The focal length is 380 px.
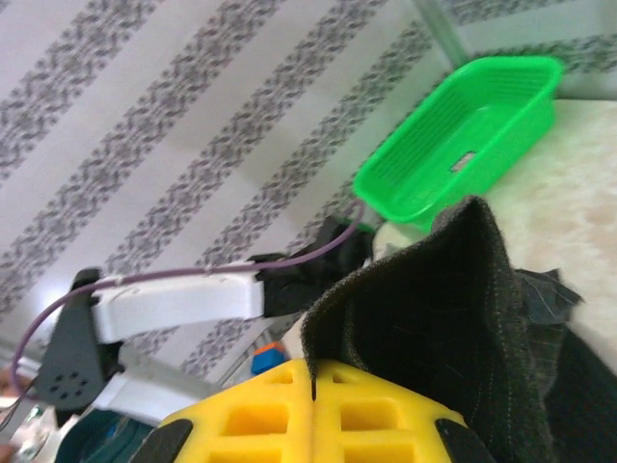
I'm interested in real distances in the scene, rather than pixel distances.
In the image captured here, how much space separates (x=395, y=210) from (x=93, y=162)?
1.904 ft

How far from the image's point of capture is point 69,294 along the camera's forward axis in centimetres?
39.2

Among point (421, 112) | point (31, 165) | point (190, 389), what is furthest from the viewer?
point (421, 112)

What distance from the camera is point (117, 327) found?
40.1 cm

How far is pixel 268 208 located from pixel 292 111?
0.20 metres

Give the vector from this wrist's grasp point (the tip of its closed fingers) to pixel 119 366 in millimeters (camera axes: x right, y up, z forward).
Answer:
(-215, -112, 333)

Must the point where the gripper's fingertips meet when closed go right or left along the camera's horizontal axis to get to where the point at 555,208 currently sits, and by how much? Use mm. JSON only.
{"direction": "right", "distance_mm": 367}

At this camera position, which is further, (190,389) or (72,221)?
(72,221)

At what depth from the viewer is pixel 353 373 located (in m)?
0.08

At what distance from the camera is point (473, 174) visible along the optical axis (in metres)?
0.61

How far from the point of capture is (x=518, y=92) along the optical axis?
0.73m

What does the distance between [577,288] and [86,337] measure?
576mm

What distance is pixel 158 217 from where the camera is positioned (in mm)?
718

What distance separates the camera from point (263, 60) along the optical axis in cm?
68.8

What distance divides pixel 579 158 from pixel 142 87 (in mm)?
716

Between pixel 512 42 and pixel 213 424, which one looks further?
pixel 512 42

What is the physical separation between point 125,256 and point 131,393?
350 mm

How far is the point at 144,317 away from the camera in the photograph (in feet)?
1.34

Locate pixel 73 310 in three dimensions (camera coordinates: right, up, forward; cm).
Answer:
(-23.7, -7.5, 37.9)

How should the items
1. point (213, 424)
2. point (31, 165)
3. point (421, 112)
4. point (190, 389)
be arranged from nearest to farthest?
point (213, 424), point (190, 389), point (31, 165), point (421, 112)

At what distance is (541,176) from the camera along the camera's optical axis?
61.4cm

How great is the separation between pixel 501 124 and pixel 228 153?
21.28 inches

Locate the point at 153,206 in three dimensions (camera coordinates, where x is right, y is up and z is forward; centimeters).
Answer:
(-29.0, 5.4, 70.9)

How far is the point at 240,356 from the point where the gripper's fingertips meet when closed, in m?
0.85

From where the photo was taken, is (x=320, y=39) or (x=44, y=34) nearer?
(x=44, y=34)

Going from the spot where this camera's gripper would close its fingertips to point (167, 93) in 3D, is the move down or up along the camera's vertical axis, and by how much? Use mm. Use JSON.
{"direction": "up", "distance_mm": 282}

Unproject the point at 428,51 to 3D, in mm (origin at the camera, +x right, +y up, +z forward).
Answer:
(253, 388, 795)
